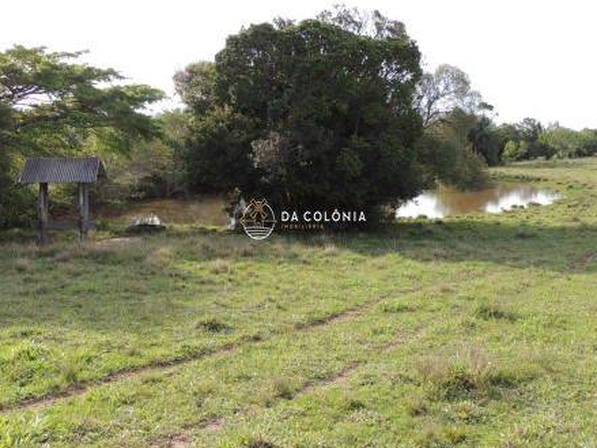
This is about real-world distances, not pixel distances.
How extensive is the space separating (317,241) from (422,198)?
80.2ft

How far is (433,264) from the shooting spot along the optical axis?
50.8ft

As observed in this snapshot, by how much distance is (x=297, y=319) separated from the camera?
9904 mm

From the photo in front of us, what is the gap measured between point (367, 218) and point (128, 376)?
1708cm

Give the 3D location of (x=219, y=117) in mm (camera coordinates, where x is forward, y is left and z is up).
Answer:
(22322, 3002, 4056)

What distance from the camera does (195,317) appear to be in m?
9.81

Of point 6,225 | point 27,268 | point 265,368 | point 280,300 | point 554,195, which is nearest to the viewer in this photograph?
point 265,368

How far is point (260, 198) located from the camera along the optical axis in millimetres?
23219

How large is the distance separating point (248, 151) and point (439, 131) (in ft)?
33.4

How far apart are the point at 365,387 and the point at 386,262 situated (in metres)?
9.33

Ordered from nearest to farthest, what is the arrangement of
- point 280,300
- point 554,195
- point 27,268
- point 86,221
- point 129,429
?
point 129,429
point 280,300
point 27,268
point 86,221
point 554,195

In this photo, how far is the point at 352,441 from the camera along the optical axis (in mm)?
5361

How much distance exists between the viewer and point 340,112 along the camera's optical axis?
2157cm

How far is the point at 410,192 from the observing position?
2242cm

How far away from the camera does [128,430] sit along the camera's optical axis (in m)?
5.62

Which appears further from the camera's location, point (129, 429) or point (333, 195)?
point (333, 195)

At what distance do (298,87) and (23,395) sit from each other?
16353 mm

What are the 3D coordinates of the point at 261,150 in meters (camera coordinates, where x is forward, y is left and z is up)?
(20.48, 1.28, 2.58)

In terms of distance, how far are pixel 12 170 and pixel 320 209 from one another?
13.1 meters

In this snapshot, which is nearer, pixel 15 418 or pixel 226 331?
pixel 15 418

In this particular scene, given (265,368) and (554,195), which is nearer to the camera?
(265,368)

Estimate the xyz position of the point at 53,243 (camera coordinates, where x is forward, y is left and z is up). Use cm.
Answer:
(1952, 813, -63)

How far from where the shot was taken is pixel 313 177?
70.4 ft
